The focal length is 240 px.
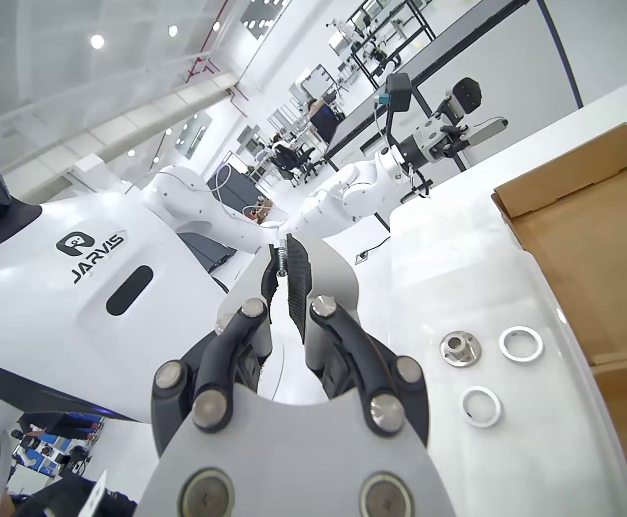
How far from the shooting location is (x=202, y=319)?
348 millimetres

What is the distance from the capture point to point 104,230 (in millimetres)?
290

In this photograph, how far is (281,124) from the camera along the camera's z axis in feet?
17.94

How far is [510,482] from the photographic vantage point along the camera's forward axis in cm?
21.6

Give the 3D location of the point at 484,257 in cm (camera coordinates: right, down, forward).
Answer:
(32.5, 1.5, 40.4)

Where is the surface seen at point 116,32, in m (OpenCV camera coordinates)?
(-2.899, -3.430, 3.388)

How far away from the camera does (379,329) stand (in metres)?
1.20

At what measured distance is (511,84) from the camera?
0.64m

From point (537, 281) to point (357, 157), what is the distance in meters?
0.77

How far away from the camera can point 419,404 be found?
62mm

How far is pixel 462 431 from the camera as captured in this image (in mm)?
281

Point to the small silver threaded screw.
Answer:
(280, 267)

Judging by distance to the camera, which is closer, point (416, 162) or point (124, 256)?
point (124, 256)

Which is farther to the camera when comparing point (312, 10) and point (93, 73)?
point (312, 10)

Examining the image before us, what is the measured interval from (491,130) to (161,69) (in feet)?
21.78

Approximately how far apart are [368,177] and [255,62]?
6850 mm

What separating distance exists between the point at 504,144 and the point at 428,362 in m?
0.81

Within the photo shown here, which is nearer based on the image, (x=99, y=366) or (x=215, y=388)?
(x=215, y=388)
